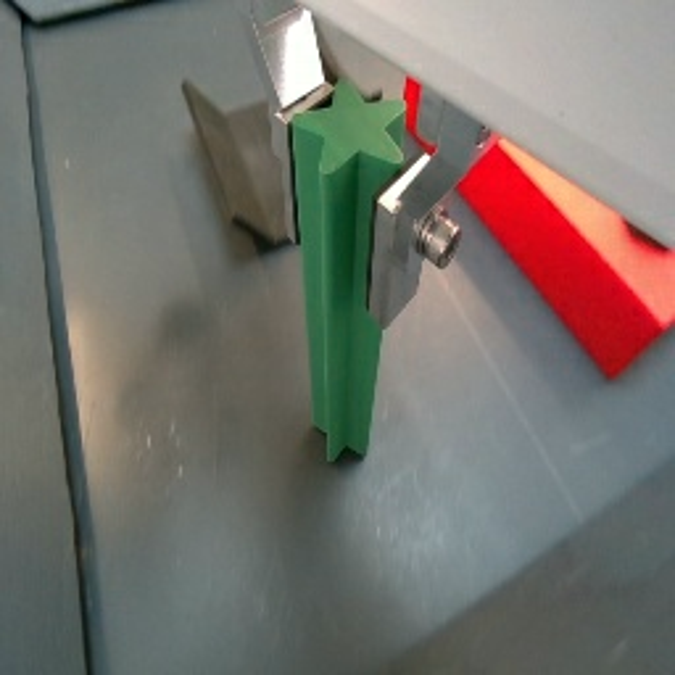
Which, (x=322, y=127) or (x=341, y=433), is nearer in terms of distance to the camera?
(x=322, y=127)

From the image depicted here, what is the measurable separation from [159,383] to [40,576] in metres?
0.09

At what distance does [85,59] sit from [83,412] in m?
0.28

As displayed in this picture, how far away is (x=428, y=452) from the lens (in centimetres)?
23.9

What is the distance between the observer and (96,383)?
249mm

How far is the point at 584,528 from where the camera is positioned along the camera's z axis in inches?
8.61

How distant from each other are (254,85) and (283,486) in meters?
0.28

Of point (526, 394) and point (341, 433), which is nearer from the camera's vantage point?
point (341, 433)

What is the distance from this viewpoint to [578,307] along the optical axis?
0.866 ft

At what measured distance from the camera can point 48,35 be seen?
396 millimetres

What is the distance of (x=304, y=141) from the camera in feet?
0.42

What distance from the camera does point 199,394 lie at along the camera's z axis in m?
0.25

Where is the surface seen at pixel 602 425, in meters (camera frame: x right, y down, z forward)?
(0.167, 0.041, 0.249)

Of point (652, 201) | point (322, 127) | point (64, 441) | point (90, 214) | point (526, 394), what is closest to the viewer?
point (652, 201)

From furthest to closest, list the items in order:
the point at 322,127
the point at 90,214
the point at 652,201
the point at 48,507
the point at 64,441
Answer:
the point at 90,214 > the point at 64,441 > the point at 48,507 > the point at 322,127 > the point at 652,201

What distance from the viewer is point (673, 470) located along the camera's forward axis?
0.745ft

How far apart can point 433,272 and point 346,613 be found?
6.96 inches

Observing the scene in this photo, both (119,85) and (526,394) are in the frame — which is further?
(119,85)

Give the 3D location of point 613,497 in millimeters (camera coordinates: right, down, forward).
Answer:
(161, 68, 232)

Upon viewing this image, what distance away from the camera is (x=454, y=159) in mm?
104

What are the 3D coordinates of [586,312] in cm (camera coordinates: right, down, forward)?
(16.4, -1.2, 26.0)

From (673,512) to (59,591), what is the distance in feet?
0.98
